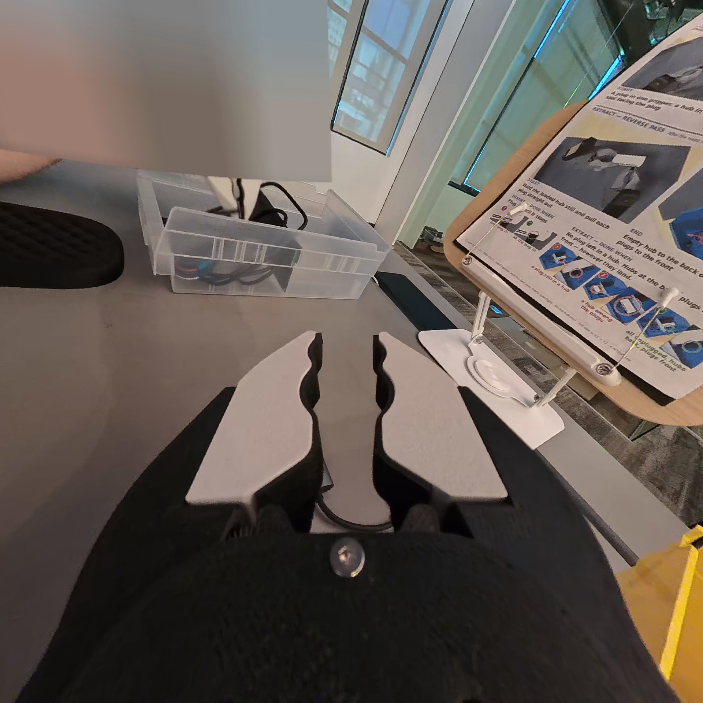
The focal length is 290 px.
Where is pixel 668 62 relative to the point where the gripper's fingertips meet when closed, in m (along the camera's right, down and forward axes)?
(0.341, -0.303, 0.171)

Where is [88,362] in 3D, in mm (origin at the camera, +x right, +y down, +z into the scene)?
(-210, 9, 235)

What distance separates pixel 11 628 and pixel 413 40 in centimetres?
378.6

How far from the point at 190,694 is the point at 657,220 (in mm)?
439

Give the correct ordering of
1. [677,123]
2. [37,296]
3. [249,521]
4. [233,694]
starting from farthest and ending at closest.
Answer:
[677,123]
[37,296]
[249,521]
[233,694]

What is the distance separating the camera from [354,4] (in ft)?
7.261

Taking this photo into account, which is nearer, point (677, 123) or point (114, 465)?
point (114, 465)

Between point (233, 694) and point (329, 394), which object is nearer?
point (233, 694)

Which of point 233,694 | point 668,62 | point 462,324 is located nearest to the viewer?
point 233,694

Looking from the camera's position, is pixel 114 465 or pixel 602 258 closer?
pixel 114 465

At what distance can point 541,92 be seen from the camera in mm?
3568

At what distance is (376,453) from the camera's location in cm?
7.4

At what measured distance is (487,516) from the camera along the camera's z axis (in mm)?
60

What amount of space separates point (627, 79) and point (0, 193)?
72.2cm

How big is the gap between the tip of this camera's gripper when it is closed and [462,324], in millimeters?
500

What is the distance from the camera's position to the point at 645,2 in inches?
104.76

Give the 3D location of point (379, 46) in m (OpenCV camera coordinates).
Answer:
(0.237, -2.551, 2.465)

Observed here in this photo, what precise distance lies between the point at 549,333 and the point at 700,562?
0.660 feet

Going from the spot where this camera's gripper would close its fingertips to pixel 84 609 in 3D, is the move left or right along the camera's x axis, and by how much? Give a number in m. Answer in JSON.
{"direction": "left", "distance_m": 0.041}

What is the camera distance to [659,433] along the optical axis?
7.991ft

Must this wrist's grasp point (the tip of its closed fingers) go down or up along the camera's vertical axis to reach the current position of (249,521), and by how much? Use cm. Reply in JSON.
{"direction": "down", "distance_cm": 4.4}

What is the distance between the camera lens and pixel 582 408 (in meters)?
2.208

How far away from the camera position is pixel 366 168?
308.6cm

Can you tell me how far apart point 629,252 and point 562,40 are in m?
4.869

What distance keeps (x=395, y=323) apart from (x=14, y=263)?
1.416 feet

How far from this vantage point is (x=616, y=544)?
31.5 centimetres

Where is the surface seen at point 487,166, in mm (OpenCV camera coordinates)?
(1840, -2501, 3978)
